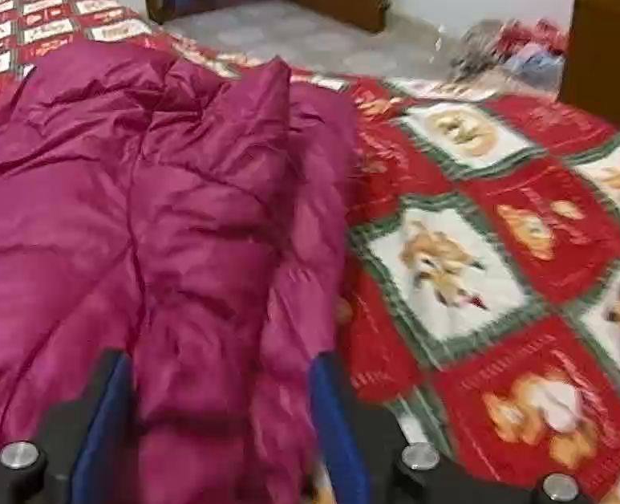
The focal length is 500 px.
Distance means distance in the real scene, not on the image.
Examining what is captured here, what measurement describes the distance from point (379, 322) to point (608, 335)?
4.80 inches

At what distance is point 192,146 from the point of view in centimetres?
18.5

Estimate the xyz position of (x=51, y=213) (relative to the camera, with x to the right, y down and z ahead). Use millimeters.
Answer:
(-89, -13, 153)

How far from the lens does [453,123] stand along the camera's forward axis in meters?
0.327

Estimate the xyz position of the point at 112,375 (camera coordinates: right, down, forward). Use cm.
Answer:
(-4.1, 2.7, 9.7)

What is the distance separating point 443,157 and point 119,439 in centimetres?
26.1

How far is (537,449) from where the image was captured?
0.174 meters

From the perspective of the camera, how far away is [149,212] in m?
0.159

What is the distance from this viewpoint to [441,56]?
6.224ft

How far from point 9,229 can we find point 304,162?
0.119 metres

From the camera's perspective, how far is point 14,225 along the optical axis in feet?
0.488

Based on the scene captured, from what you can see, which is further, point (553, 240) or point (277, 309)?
point (553, 240)

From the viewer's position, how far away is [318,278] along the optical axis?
0.170 meters

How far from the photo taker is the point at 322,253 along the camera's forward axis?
177 mm

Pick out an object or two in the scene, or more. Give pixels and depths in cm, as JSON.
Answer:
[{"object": "red patterned quilt", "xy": [550, 294], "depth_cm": 23.1}, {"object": "magenta puffer jacket", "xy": [85, 237], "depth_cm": 14.7}]

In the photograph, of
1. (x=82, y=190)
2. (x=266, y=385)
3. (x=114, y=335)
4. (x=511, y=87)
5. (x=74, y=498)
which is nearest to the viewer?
(x=74, y=498)

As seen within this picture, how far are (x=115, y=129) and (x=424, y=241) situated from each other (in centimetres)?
16.1

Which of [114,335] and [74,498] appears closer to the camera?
[74,498]
